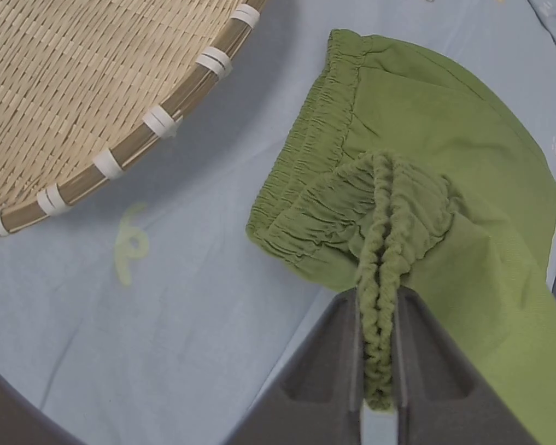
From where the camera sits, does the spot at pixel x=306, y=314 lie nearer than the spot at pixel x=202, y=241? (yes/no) no
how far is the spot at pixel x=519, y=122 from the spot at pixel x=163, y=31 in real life 0.38 m
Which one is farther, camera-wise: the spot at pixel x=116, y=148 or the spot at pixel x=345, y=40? the spot at pixel x=345, y=40
